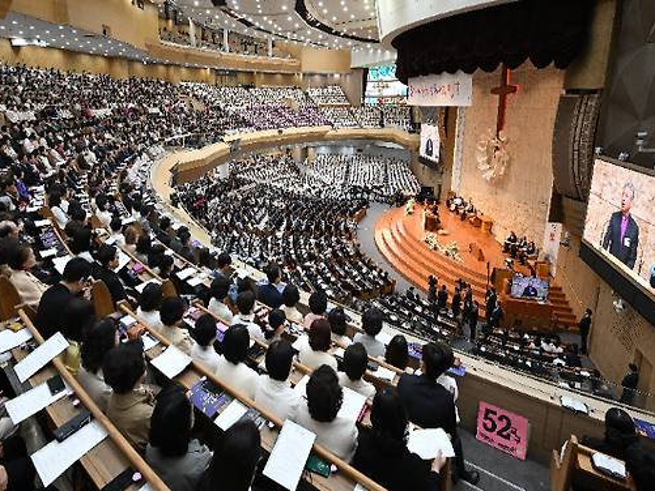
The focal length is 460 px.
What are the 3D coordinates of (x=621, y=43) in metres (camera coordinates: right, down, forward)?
(5.45, -3.77, 9.11)

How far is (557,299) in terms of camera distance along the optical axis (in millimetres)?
11889

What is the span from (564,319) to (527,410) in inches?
298

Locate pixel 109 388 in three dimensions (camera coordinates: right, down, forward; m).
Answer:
(-1.33, 0.87, 2.70)

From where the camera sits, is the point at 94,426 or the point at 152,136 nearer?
the point at 94,426

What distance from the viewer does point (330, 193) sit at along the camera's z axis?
28.2 meters

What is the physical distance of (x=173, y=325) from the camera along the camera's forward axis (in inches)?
148

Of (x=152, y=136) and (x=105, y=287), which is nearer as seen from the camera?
(x=105, y=287)

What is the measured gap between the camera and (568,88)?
10.8 m

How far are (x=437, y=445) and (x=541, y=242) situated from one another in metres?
12.5

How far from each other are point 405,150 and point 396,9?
78.8 feet

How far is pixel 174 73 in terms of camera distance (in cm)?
3496

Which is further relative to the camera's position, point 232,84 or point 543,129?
point 232,84

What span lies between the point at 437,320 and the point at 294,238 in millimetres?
7678

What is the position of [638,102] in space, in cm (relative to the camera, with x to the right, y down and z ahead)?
(520, -241, 824)

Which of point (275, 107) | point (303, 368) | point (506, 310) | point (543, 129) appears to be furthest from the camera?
point (275, 107)

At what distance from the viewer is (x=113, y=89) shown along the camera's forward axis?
2449cm

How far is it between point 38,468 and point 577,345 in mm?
10773

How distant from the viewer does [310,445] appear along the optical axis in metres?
2.35

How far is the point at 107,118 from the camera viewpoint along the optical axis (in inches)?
791

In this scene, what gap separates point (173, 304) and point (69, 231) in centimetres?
250

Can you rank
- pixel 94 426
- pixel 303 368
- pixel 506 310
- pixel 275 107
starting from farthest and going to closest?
pixel 275 107
pixel 506 310
pixel 303 368
pixel 94 426

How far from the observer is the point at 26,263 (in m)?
3.66
